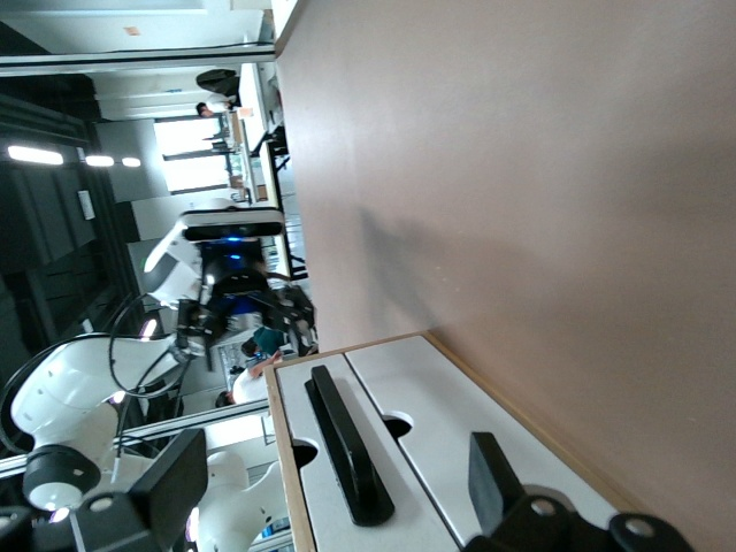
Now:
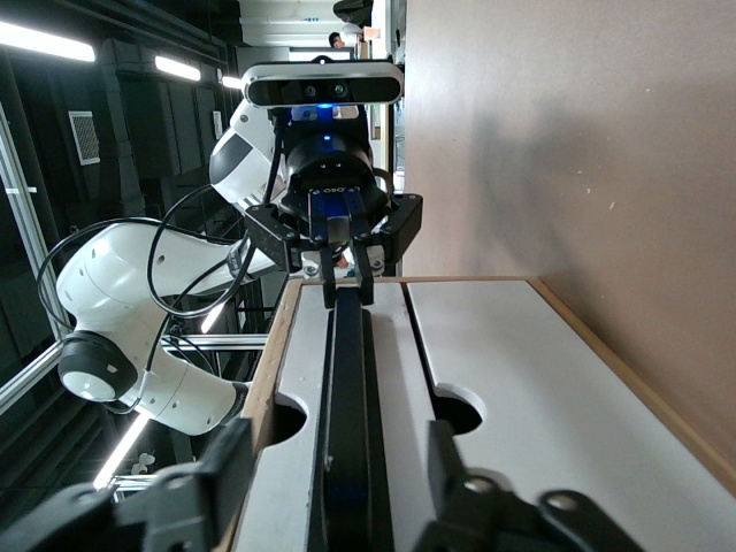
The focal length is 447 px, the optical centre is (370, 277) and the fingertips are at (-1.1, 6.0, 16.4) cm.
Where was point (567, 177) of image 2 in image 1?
[431, 269]
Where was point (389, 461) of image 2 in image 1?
[372, 458]
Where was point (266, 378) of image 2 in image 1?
[282, 433]
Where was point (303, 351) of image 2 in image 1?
[297, 411]
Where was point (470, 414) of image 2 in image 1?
[404, 425]
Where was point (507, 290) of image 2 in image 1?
[411, 343]
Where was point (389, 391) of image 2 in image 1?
[359, 422]
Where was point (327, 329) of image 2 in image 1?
[308, 394]
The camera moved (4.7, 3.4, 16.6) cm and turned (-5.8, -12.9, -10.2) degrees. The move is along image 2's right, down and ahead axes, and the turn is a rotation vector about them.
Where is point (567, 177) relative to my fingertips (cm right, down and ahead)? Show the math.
Match in image 1: (431, 269)
Lens distortion: small
With the camera's turn undone = (431, 269) rotated by (5.8, 12.9, 10.2) degrees = (544, 243)
Disparity in y = 243 - 177 = 66 px
Pixels from centre = 243 - 277 = -34 px
Depth = (focal length * move down - pixels from centre * move ahead) / disparity = (447 * 3.4 - (-34) * 16.6) / 66 = (1519.8 - (-564.4)) / 66 = 2084.2 / 66 = 31.6 cm
Right of the camera = (x - centre x) * depth / focal length = (567 - 370) * 31.6 / 447 = 13.9 cm
Down from the camera = (y - centre y) * depth / focal length = (177 - 277) * 31.6 / 447 = -7.1 cm
Offset = (right, down, depth) - fingertips = (13.9, -7.1, 31.6) - (-1.1, 6.0, 16.4) = (15.0, -13.1, 15.2) cm
Between the fingers? no
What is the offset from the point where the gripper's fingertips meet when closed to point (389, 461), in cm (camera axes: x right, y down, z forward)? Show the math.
Match in image 1: (372, 458)
Lens distortion: small
With the camera's turn undone = (372, 458) rotated by (5.8, 12.9, 10.2) degrees = (444, 417)
Disparity in x = 444 - 389 = 55 px
Pixels from centre = 444 - 370 = 74 px
Depth = (focal length * move right - pixels from centre * move ahead) / disparity = (447 * 4.7 - 74 * 16.6) / 55 = (2100.9 - 1228.4) / 55 = 872.5 / 55 = 15.9 cm
Right of the camera = (x - centre x) * depth / focal length = (389 - 370) * 15.9 / 447 = 0.7 cm
Down from the camera = (y - centre y) * depth / focal length = (461 - 277) * 15.9 / 447 = 6.5 cm
Offset = (right, down, depth) - fingertips = (0.7, 6.5, 15.9) - (-1.1, 6.0, 16.4) = (1.8, 0.5, -0.5) cm
Between the fingers? yes
